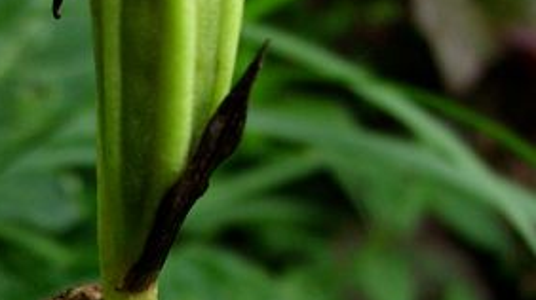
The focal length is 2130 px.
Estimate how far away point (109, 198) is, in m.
0.114
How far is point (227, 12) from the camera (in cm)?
11.0
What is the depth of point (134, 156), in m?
0.111
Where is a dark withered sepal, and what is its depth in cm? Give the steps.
Position in the image: (194, 177)
Edge pixels: (130, 291), (267, 44)
Size in pixels = √((267 − 130)² + (291 − 44)²) = 282 px
True size ≈ 1.5 cm
Distance from the camera = focal length × true size ÷ size in pixels = 2130 × 1.5 ÷ 282 = 11.3 cm
